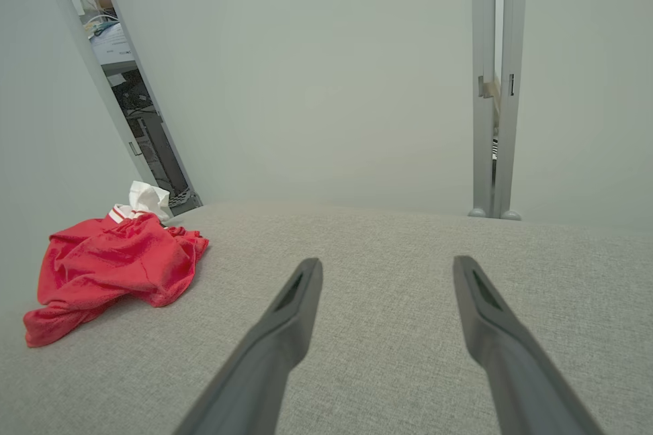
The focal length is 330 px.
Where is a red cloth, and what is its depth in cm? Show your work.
Location: (111, 259)
Edge pixels: (38, 292), (201, 237)
Apparent size = √((201 - 38)² + (292 - 237)²) = 172 px
True size ≈ 19.8 cm
Depth = focal length × true size / apparent size = 330 × 19.8 / 172 = 38.0 cm
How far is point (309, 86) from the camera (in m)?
0.749
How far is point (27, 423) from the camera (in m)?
0.250
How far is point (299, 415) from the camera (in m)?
0.213
